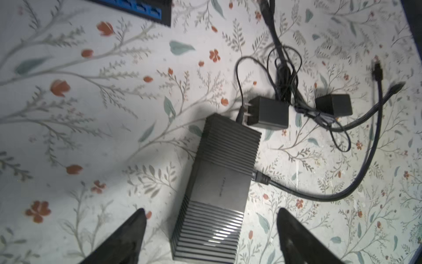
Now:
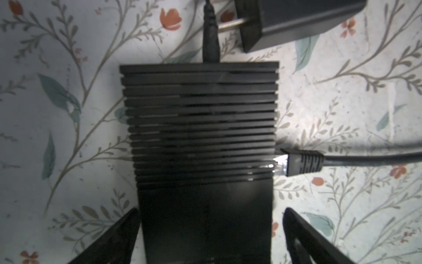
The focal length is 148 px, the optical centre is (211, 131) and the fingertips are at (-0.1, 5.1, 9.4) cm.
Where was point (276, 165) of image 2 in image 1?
[252, 174]
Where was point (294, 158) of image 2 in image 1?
[259, 174]
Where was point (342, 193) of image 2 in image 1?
[275, 207]
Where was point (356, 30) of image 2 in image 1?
[286, 135]
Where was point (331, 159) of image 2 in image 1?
[273, 181]
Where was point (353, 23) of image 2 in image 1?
[286, 132]
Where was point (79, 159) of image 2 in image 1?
[162, 139]
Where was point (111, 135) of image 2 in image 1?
[182, 134]
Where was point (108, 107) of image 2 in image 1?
[186, 122]
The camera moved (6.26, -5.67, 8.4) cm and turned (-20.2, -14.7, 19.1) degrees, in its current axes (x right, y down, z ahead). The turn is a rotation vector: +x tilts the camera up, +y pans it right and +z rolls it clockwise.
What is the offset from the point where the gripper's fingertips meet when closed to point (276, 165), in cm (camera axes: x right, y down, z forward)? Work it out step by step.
Match in image 1: (252, 174)
Lens distortion: small, but non-square pixels can throw off triangulation
Depth: about 8.6 cm
Right of the camera: about 3.8 cm
Down from the camera: about 1.8 cm
Offset = (right, down, depth) - fingertips = (3.8, 1.8, 8.6) - (-0.1, 5.1, 9.4) = (3.9, -3.3, -0.8) cm
Would the fingertips close on that exact spot? no
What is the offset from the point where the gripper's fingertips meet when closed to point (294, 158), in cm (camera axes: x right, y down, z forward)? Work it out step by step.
Match in image 1: (259, 174)
Lens distortion: small, but non-square pixels can throw off triangulation
Depth: about 8.2 cm
Right of the camera = (x - centre x) * depth / focal length = (294 - 211) * 8.2 / 148 = 4.6 cm
Down from the camera = (y - centre y) * depth / focal length = (158 - 131) * 8.2 / 148 = 1.5 cm
Offset = (right, down, depth) - fingertips = (4.6, 1.5, 8.2) - (-0.1, 5.1, 9.4) = (4.7, -3.6, -1.2) cm
Would the fingertips close on that exact spot? no
